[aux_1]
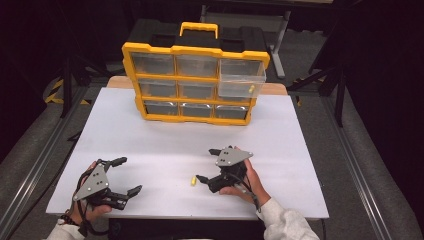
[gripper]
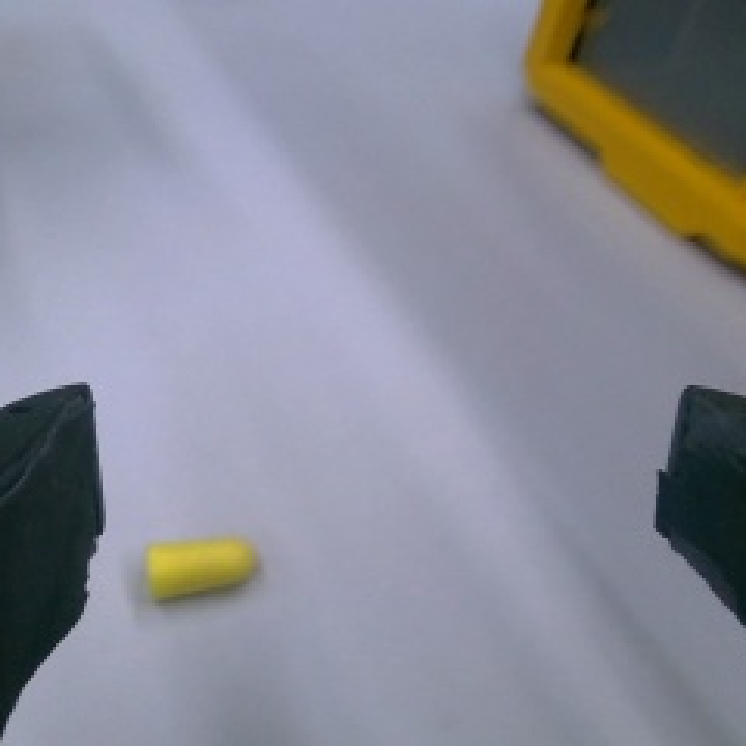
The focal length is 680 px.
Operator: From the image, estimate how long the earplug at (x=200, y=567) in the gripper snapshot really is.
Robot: 1.0 in
